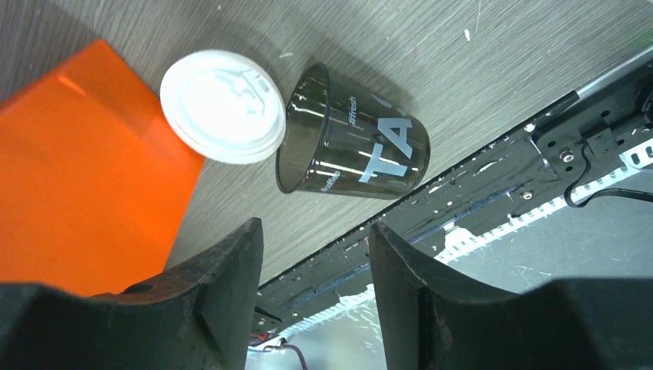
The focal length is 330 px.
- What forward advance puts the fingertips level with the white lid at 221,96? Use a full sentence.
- The white lid at 221,96 lies ahead of the gripper tips, along the gripper axis, by 135 millimeters.
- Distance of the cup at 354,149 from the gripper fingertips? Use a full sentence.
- The straight-line distance between the gripper tips and the cup at 354,149 is 70 millimeters.
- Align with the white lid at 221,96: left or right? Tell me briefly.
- The white lid at 221,96 lies to the gripper's left.
